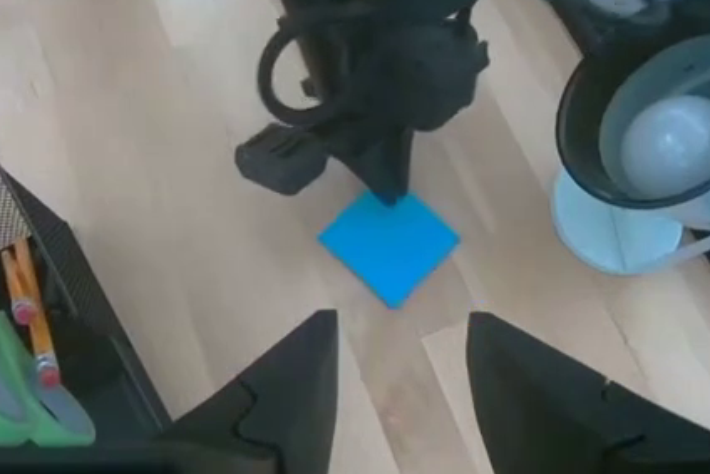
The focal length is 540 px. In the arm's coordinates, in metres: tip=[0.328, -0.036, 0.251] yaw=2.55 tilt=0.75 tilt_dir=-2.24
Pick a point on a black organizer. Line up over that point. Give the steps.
Black organizer: at (104, 377)
Spot straight below the gripper: (344, 433)
Error right in the picture ≈ -0.154 m
Error up in the picture ≈ 0.032 m
Picture right, in the arm's axes = (cos(yaw), sin(yaw)) = (cos(2.55), sin(2.55)) = (-0.830, 0.558)
Picture up, in the arm's axes = (-sin(yaw), cos(yaw)) = (-0.558, -0.830)
Move = error right × picture right + error up × picture up = -0.154 × (-0.830, 0.558) + 0.032 × (-0.558, -0.830) = (0.110, -0.112) m
Target = tip + move = (0.328, -0.036) + (0.110, -0.112) = (0.438, -0.148) m
Length of the move = √(0.110² + (-0.112)²) = 0.157 m
Lined up already (within 0.02 m)? 0.157 ≥ 0.02, so no
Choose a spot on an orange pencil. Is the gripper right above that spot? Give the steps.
Orange pencil: at (49, 376)
Spot straight below the gripper: (344, 433)
Error right in the picture ≈ -0.125 m
Error up in the picture ≈ 0.011 m
Picture right, in the arm's axes = (cos(yaw), sin(yaw)) = (cos(2.55), sin(2.55)) = (-0.830, 0.558)
Picture up, in the arm's axes = (-sin(yaw), cos(yaw)) = (-0.558, -0.830)
Move = error right × picture right + error up × picture up = -0.125 × (-0.830, 0.558) + 0.011 × (-0.558, -0.830) = (0.098, -0.079) m
Target = tip + move = (0.328, -0.036) + (0.098, -0.079) = (0.426, -0.115) m
Length of the move = √(0.098² + (-0.079)²) = 0.126 m
Lined up (within 0.02 m)? 0.126 ≥ 0.02, so no
